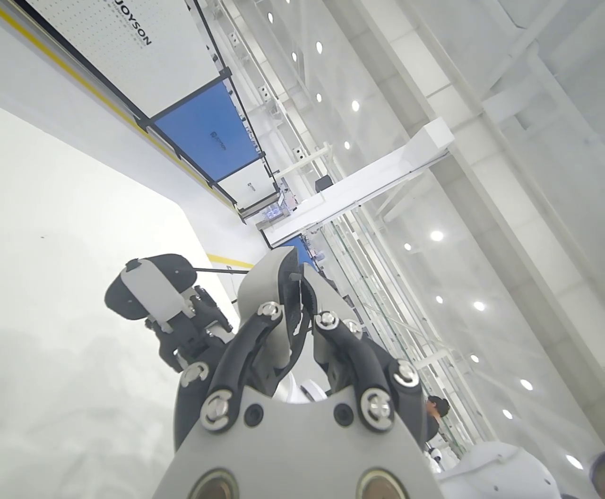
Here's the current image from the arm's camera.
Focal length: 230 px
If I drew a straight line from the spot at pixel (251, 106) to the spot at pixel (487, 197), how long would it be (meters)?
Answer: 4.85
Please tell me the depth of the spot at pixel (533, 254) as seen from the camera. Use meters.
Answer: 2.04
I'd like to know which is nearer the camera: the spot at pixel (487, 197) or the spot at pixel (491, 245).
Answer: spot at pixel (487, 197)
